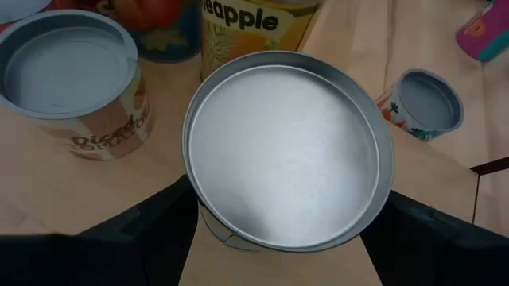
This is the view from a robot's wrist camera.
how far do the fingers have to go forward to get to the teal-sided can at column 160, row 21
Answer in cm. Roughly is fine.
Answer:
Approximately 8 cm
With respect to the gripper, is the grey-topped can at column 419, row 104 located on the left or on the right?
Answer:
Right
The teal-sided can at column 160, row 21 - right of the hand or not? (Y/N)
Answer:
N
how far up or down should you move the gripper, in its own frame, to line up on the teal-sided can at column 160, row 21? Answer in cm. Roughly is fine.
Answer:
Up by 7 cm
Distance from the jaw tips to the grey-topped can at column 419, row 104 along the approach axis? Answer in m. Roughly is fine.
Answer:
Approximately 0.13 m
